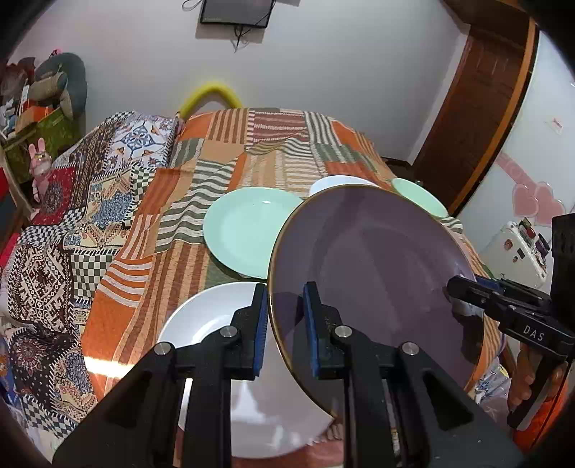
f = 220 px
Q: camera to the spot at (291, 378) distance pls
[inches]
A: 7.7 inches
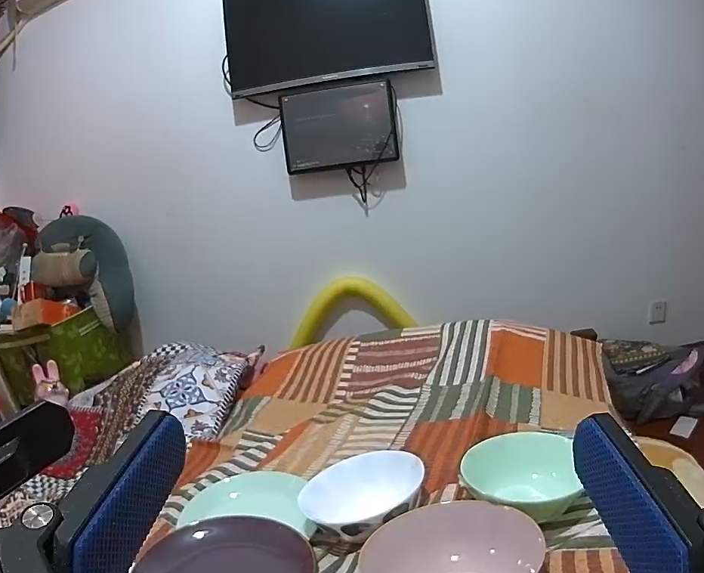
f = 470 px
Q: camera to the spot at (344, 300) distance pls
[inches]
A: 69.6 inches
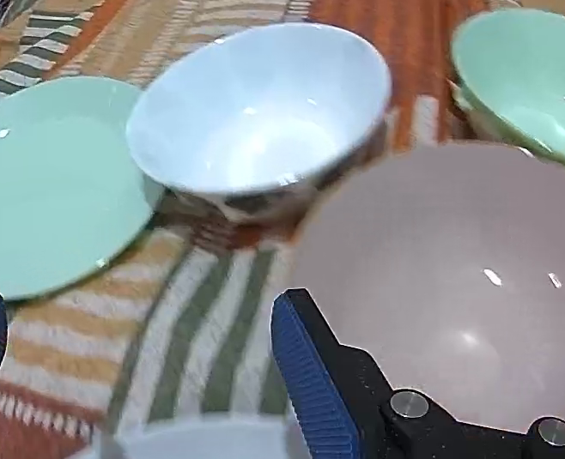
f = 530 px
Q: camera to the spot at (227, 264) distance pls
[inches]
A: 10.5 inches
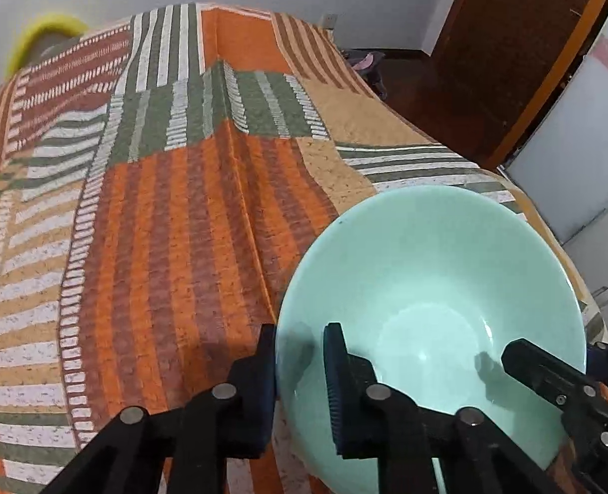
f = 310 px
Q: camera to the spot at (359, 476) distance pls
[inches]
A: 3.3 inches
